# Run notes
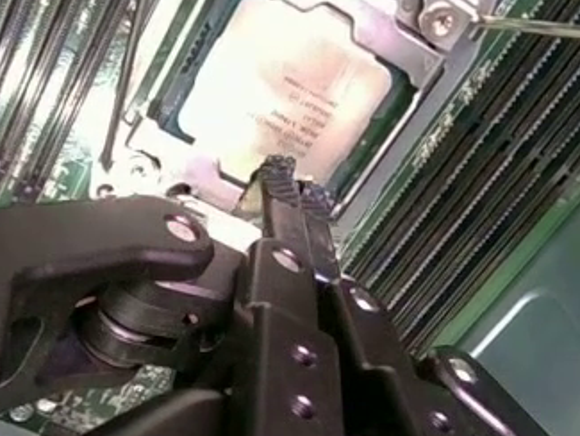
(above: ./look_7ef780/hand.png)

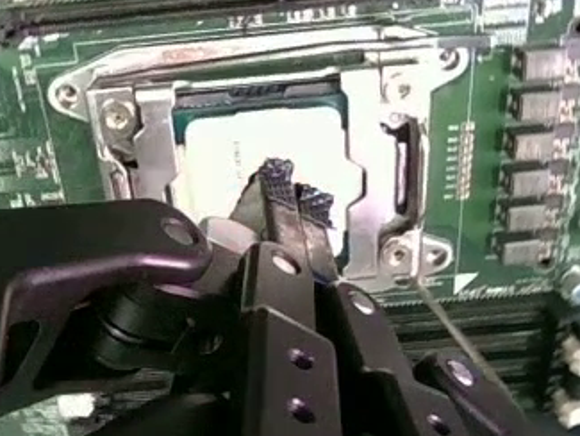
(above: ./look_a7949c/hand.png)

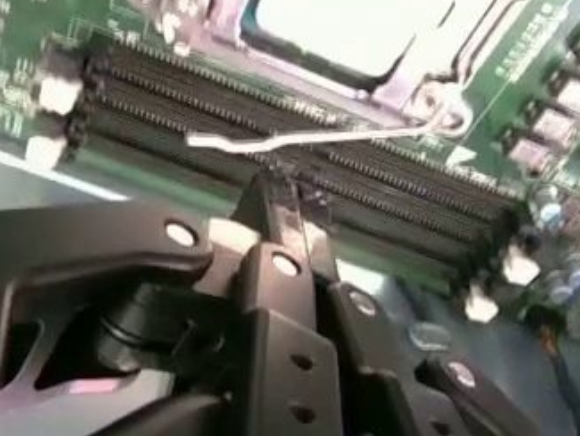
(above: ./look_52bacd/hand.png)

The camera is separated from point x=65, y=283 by 8.9 centimetres.
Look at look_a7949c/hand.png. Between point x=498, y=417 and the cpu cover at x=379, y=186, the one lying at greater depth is the cpu cover at x=379, y=186.
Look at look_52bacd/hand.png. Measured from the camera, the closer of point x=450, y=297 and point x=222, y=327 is point x=222, y=327.
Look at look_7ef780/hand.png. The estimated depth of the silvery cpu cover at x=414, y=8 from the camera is 17.6 centimetres.
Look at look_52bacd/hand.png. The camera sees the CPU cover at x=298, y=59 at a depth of 19.4 centimetres.
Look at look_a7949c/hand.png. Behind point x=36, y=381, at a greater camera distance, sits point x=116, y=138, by 8.1 centimetres.
